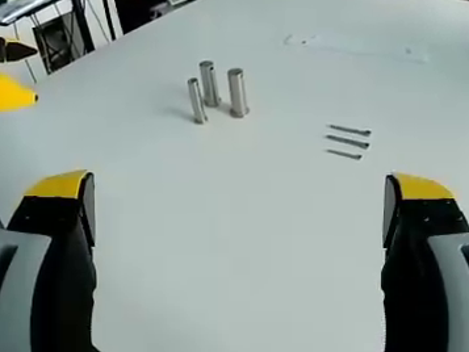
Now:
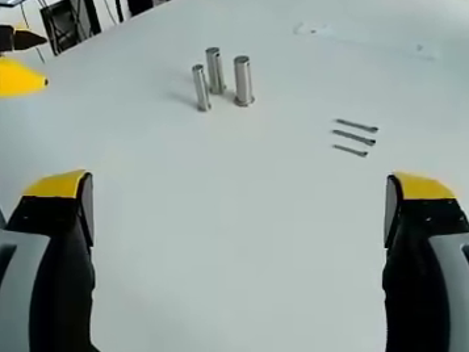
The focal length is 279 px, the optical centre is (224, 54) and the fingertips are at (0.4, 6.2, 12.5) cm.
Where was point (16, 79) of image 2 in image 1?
[6, 94]
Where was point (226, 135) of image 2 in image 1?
[222, 146]
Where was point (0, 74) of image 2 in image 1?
out of view
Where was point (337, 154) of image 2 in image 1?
[331, 159]
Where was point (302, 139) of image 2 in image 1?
[296, 149]
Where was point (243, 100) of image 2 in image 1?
[238, 111]
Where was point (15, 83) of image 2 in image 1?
[5, 98]
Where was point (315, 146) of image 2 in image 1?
[309, 153]
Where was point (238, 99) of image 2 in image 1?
[233, 110]
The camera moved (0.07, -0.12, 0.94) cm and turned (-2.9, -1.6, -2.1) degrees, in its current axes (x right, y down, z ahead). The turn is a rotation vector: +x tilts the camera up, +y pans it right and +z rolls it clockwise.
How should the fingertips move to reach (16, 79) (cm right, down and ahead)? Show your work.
In image 1: (6, 94)
Lens distortion: too large to triangulate
Depth: about 17.6 cm
Right of the camera: about -16.6 cm
Down from the camera: about 2.0 cm
From the fingertips = (right, down, depth) - fingertips = (-16.6, 2.0, 17.6) - (0.4, 6.2, 12.5) = (-17.0, -4.2, 5.1) cm
Between the fingers? no
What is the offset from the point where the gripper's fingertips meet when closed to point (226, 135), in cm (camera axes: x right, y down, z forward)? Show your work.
In image 1: (222, 146)
Lens distortion: small
Corrected for the turn = (222, 146) rotated by (2.9, 1.6, 2.1) degrees = (227, 131)
Shift in y = 131 - 135 = -4 px, too small to triangulate
Depth: about 31.2 cm
Right of the camera: about 0.2 cm
Down from the camera: about 9.3 cm
From the fingertips = (right, down, depth) - fingertips = (0.2, 9.3, 31.2) - (0.4, 6.2, 12.5) = (-0.2, 3.1, 18.7) cm
Between the fingers? no
